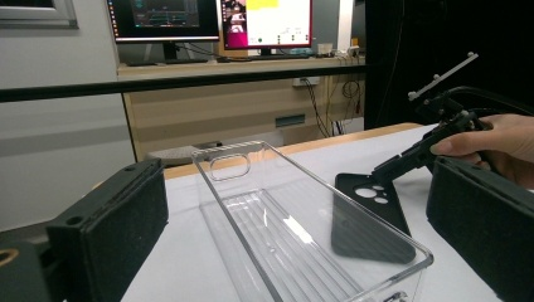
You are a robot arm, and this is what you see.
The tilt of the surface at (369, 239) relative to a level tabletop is 87°.
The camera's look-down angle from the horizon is 20°.
